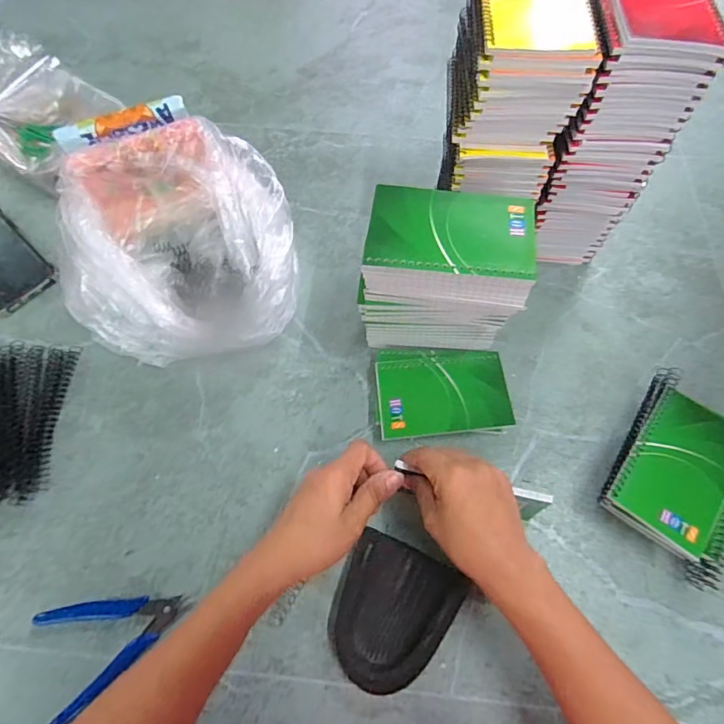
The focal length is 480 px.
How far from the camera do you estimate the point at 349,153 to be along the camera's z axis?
0.686 meters

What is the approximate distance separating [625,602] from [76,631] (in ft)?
1.566

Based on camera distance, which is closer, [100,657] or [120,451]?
[100,657]

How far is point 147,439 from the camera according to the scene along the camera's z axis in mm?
525

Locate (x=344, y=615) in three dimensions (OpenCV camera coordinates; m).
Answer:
(-0.012, 0.207, 0.428)

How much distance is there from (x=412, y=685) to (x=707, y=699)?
0.786 feet

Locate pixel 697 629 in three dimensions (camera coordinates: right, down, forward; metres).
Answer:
(0.289, 0.225, 0.422)

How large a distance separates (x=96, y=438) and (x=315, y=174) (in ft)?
1.413

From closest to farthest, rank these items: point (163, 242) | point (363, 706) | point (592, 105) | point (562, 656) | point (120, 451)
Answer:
point (562, 656) → point (592, 105) → point (363, 706) → point (120, 451) → point (163, 242)

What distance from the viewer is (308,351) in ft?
1.805

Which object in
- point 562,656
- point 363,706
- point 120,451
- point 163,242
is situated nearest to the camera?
point 562,656

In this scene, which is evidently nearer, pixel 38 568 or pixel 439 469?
pixel 439 469

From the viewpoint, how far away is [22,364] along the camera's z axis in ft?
1.809

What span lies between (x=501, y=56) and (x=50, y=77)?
69.0cm

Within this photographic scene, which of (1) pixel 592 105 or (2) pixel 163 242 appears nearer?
(1) pixel 592 105

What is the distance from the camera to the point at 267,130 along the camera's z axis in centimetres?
72.0

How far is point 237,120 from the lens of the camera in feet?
2.399

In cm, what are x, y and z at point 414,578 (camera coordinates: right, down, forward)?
(4.8, 18.2, 43.6)

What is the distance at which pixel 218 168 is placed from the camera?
0.558 metres

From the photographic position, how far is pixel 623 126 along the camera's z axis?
39.6cm

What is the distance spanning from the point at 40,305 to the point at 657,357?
71.9 cm

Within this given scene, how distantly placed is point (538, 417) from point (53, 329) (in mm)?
561

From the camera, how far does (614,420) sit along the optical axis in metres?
0.495
